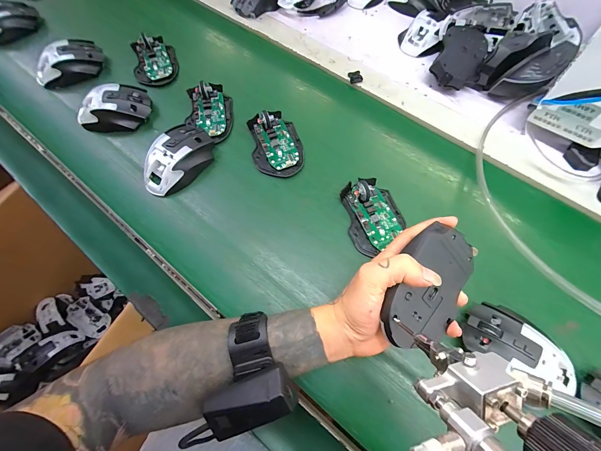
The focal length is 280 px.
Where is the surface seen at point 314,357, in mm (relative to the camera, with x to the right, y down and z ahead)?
(13, 118, 251)

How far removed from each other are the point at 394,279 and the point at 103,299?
2.718ft

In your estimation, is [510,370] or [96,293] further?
[96,293]

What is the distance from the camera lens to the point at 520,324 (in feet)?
0.96

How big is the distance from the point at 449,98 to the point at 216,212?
0.41 m

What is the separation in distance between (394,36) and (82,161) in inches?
22.80

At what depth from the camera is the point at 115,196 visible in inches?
15.52

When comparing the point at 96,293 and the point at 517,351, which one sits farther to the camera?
the point at 96,293

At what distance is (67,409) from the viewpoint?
0.21m

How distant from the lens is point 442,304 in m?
0.25

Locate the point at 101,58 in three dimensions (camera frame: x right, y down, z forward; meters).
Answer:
(-0.362, -0.304, 0.508)

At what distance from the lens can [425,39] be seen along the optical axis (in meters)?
0.49

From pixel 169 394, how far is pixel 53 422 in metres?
0.07

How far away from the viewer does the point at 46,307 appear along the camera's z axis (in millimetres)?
697

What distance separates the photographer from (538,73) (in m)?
0.40

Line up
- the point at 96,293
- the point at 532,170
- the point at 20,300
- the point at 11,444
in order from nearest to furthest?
the point at 11,444 < the point at 532,170 < the point at 20,300 < the point at 96,293

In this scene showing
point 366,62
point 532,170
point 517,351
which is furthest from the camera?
point 366,62

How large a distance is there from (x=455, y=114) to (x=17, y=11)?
84.9 cm

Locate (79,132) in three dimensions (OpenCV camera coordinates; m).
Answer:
(-0.418, -0.176, 0.528)

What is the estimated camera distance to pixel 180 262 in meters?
0.37

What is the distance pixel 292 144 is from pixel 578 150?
402 mm

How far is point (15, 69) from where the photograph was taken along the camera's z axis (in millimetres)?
582
